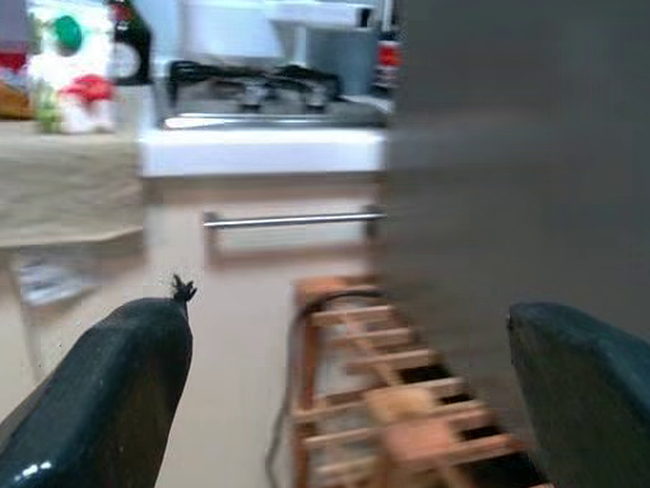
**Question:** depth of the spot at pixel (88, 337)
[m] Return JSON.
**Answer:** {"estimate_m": 0.074}

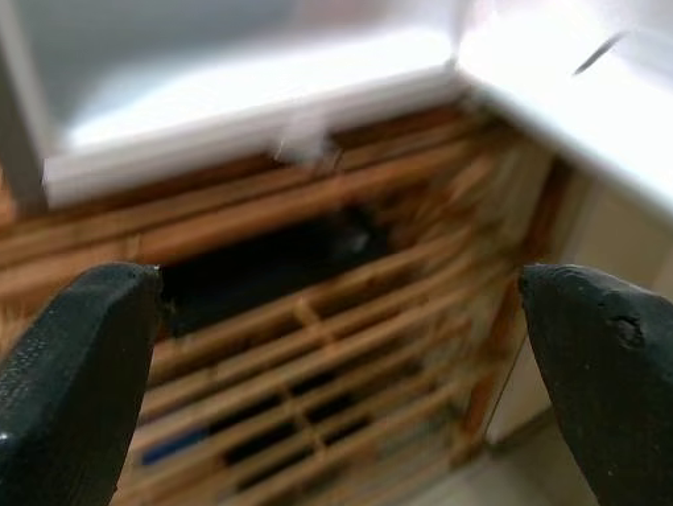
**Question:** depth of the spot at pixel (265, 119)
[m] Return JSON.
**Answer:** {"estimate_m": 0.429}

